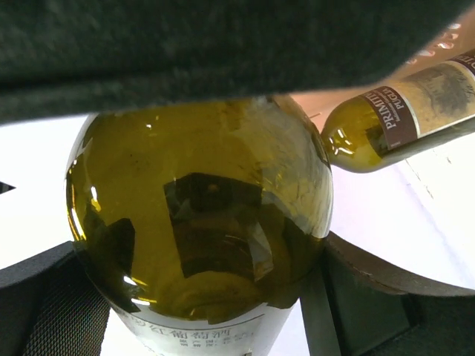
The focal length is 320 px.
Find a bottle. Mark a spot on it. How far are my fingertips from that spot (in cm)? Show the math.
Where the fingertips would meet: pixel (208, 222), depth ≈ 14.9 cm
Bottle: pixel (473, 92), depth ≈ 26.5 cm
Ahead = object depth - fingertip depth = 26.5 - 14.9 = 11.6 cm
Right of the fingertips ≈ 21.5 cm
Down from the fingertips ≈ -9.4 cm
Straight-line distance = √(ahead² + right² + down²) = √(11.6² + 21.5² + (-9.4)²) = 26.2 cm
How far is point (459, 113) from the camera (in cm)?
26.9
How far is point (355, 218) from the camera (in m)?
0.650
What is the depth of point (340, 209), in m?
0.664
